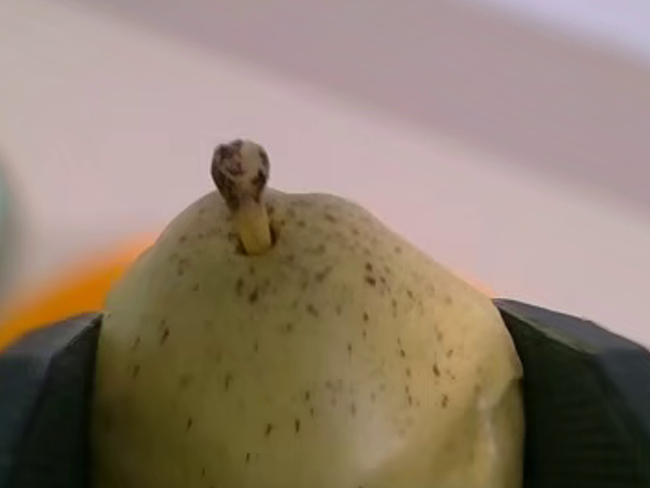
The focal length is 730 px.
Operator: Give the depth of the pale yellow speckled toy pear near (306, 446) relative to the camera. If something is missing from the image, reply NOT_FOUND.
Robot: roughly 7.1 cm
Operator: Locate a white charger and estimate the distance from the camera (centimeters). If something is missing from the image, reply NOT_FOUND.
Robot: NOT_FOUND
Operator: In the actual world, pixel (249, 297) is how far from pixel (365, 476)?
Robot: roughly 2.2 cm
